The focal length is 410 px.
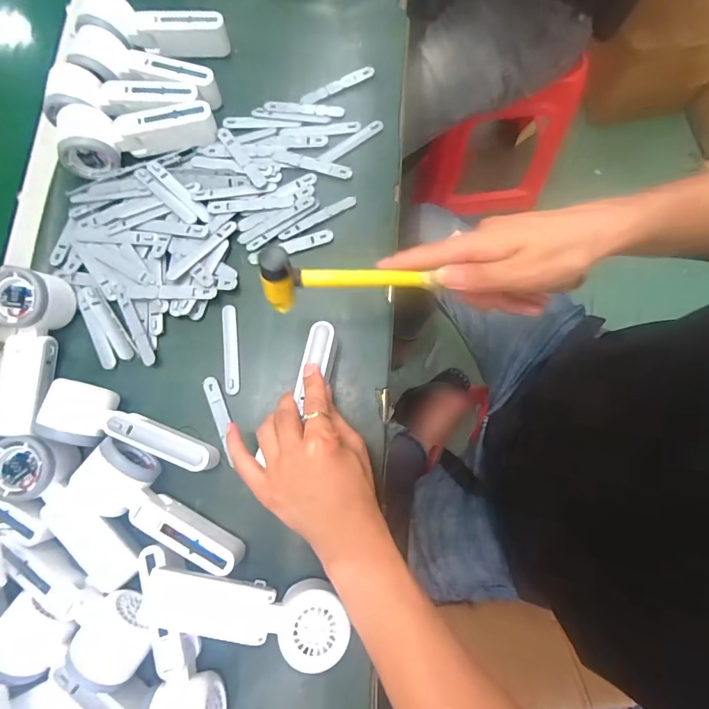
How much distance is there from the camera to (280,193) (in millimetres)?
465

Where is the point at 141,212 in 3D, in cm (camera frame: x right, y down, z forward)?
(-23.5, -15.6, 45.7)

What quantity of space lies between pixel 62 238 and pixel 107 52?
212 mm

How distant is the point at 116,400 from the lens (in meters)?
0.401

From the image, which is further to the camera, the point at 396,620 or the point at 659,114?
the point at 659,114

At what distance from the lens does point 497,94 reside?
2.449ft

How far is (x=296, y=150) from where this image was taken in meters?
0.477

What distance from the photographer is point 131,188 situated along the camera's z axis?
1.514 ft

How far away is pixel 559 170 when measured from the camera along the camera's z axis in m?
1.241

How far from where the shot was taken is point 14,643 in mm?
324

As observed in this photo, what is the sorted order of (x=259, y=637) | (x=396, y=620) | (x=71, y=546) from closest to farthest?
(x=396, y=620), (x=259, y=637), (x=71, y=546)

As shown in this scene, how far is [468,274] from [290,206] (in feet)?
0.780

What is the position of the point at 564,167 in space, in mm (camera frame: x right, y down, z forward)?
(629, -558, 1236)

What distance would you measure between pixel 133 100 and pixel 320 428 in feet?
1.399

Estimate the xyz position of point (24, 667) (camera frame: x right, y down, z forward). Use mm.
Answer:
(-268, 254, 327)

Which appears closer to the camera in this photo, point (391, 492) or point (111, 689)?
point (111, 689)

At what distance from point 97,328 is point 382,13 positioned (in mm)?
503

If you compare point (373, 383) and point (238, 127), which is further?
point (238, 127)

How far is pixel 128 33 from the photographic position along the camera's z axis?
0.487 metres

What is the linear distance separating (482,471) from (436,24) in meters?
0.768

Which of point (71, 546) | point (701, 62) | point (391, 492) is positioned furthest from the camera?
point (701, 62)

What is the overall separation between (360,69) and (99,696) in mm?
669

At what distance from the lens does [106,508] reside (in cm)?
37.2
